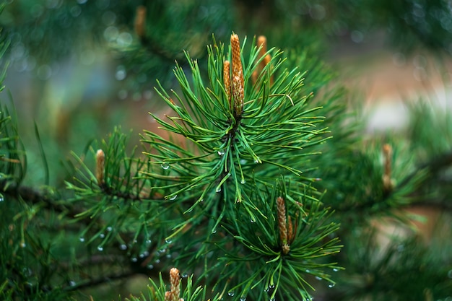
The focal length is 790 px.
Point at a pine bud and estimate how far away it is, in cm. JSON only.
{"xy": [237, 76], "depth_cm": 41.7}
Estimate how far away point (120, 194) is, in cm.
48.5
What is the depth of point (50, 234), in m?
0.58
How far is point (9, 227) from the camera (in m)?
0.51
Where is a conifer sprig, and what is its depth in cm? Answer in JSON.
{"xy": [234, 124], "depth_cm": 43.2}
